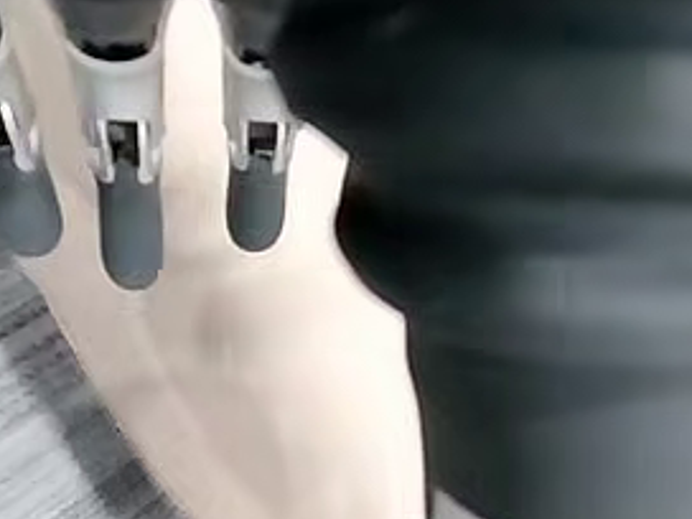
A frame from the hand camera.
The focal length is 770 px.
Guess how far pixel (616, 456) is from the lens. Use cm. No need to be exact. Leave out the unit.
6

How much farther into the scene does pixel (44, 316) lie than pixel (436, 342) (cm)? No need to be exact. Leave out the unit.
53

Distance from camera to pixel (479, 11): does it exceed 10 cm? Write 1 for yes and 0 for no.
0

